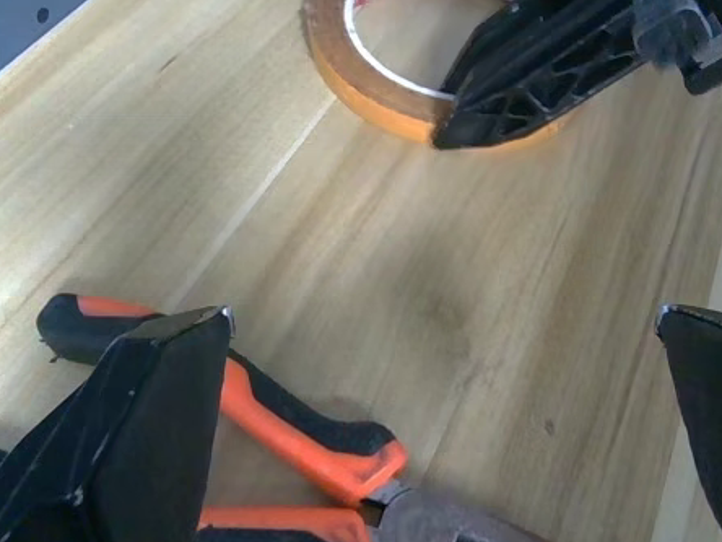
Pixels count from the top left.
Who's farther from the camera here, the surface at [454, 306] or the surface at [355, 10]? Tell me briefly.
The surface at [355, 10], I'd say.

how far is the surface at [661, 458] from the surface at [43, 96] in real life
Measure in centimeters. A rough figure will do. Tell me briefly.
approx 22 cm

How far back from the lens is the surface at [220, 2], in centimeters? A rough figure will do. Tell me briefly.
Somewhere near 25 cm.

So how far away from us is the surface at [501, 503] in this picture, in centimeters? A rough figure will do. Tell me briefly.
The surface at [501, 503] sits about 16 cm away.

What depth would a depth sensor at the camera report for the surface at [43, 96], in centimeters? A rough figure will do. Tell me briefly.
21 cm, roughly.

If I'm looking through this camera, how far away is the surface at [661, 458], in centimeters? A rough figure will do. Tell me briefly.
The surface at [661, 458] sits about 17 cm away.

